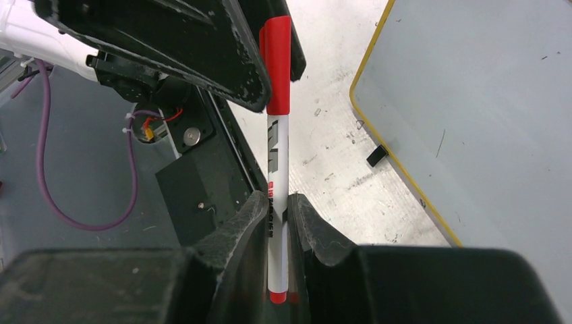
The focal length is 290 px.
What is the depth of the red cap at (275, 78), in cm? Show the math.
Real span ≈ 4.0 cm
Endpoints: (275, 17), (275, 115)
Span in pixels = 115 - 17 = 98 px
Distance = focal length * real span / span in pixels = 290 * 4.0 / 98 = 11.8 cm
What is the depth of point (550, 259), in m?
0.218
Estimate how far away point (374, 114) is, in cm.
33.4
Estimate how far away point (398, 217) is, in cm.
34.2
